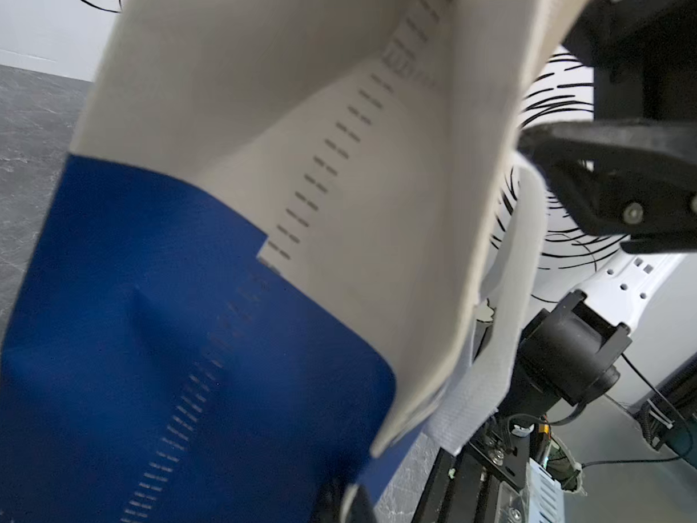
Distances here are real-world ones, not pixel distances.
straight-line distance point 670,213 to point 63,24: 0.766 meters.
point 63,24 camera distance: 0.580 meters.
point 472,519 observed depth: 0.317 meters.
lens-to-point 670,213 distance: 0.135 meters.
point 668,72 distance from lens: 0.149 meters.
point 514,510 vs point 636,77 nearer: Point 636,77.
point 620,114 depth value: 0.160 meters.
